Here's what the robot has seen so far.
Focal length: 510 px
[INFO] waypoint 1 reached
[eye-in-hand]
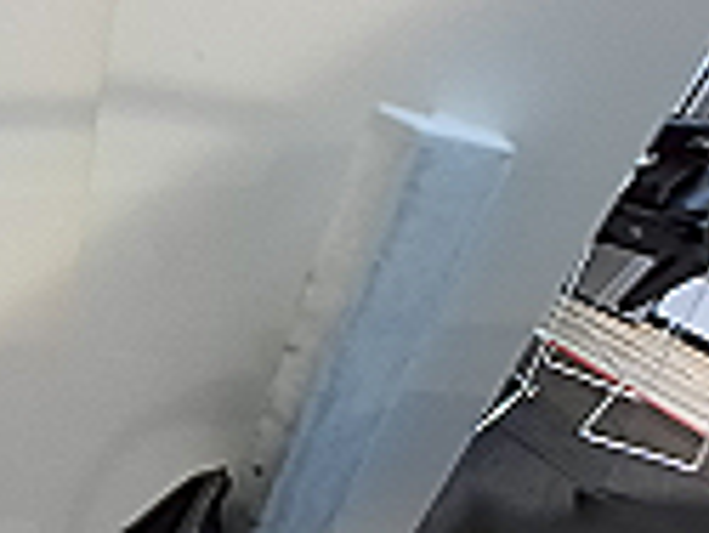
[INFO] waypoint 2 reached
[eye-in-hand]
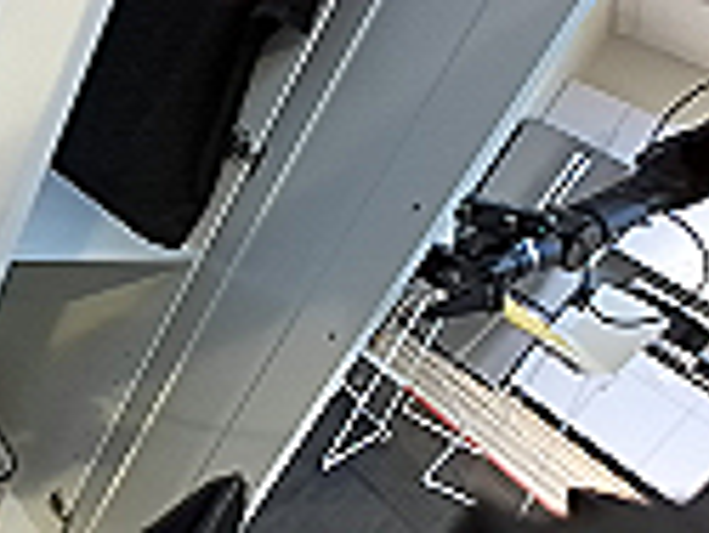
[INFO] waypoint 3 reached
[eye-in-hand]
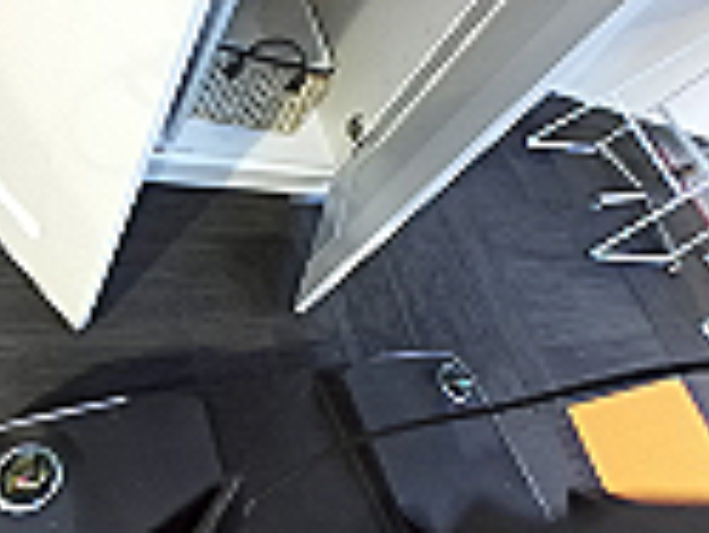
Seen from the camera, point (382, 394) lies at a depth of 0.7 m.
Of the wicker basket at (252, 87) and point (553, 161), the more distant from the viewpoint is point (553, 161).
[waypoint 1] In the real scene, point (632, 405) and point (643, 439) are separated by 0.3 m, point to point.
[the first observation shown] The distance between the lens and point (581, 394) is 2.4 m.
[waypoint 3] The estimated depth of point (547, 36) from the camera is 0.6 m.
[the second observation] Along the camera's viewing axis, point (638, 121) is 3.3 m out.
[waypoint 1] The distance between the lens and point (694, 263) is 0.4 m.
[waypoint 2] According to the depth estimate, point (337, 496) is 1.7 m from the camera.
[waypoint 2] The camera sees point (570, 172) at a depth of 3.4 m.
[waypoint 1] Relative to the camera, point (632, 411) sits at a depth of 2.4 m.
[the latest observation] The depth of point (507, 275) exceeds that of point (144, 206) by 0.5 m.
